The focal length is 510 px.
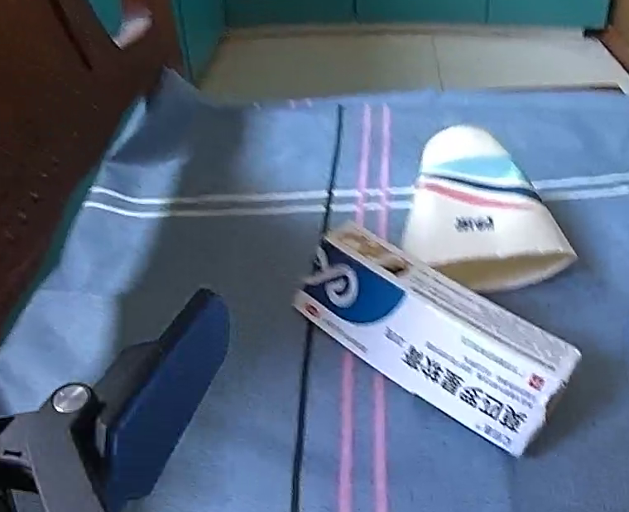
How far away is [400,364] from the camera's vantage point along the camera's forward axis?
0.731 ft

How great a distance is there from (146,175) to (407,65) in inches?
45.38

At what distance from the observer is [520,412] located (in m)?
0.185

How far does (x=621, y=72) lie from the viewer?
1.251 m

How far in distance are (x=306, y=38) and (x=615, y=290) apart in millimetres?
1462

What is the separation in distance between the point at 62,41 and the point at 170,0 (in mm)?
145

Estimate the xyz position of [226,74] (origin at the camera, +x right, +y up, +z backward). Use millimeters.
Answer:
(-268, 505, -1386)

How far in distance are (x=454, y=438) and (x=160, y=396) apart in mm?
155

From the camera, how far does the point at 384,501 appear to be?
7.54 inches

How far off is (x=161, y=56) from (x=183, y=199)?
0.115 meters

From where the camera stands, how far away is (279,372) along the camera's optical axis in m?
0.244

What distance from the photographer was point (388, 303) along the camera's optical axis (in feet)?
0.750

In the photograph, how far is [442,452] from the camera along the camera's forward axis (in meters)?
0.202

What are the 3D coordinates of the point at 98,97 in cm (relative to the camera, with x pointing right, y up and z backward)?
(-13.7, 8.9, -28.5)

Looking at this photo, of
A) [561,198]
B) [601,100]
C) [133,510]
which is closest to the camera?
[133,510]

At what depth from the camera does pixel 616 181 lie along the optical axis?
29.3cm

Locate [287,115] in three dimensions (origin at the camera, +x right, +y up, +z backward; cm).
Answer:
(-2.3, 11.0, -39.4)

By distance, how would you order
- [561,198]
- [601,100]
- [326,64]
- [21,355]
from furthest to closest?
[326,64] > [601,100] > [561,198] > [21,355]

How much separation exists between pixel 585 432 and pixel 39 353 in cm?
28.2

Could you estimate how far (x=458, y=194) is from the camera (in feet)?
0.855

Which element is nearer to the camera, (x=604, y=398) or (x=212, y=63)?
(x=604, y=398)

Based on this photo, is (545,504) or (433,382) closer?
(545,504)
